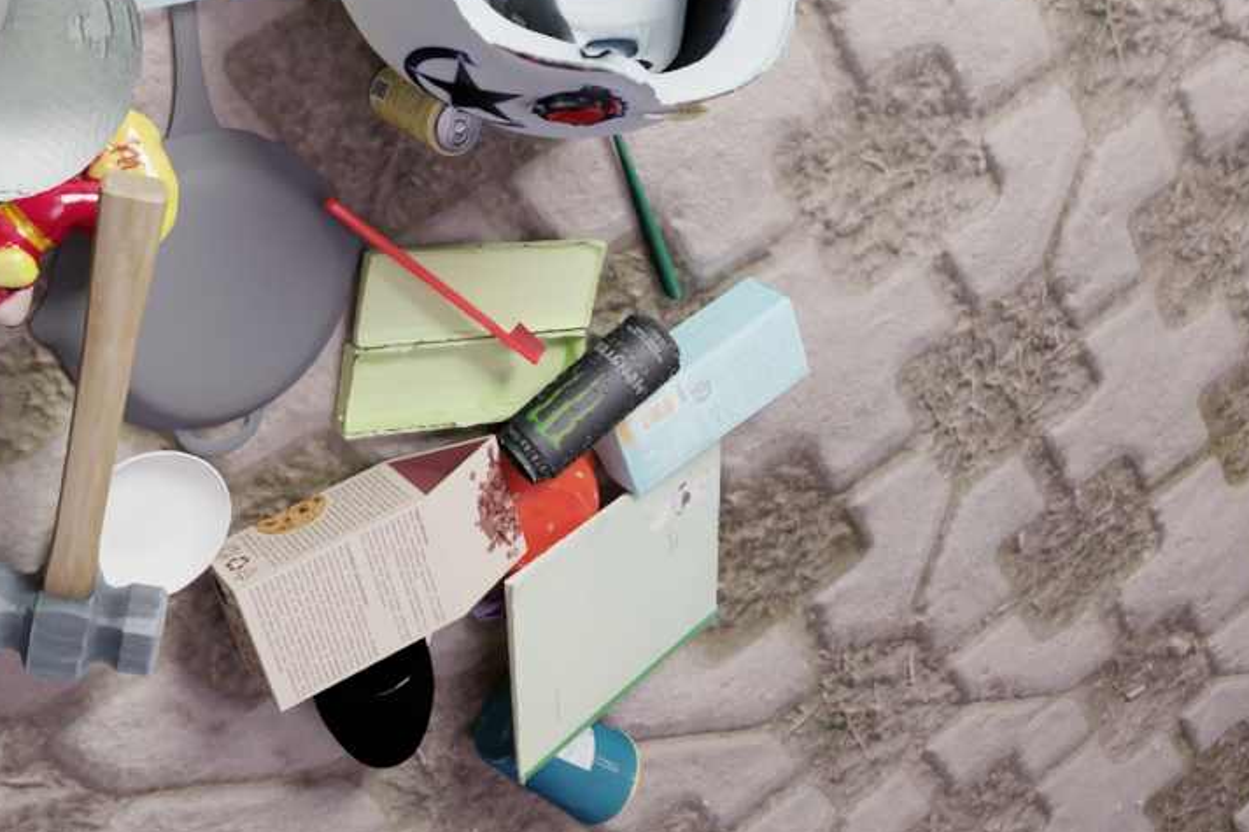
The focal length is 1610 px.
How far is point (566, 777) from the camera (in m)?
1.207
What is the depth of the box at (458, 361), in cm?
108.2
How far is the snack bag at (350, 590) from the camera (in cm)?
107.2
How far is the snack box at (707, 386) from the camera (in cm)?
119.0
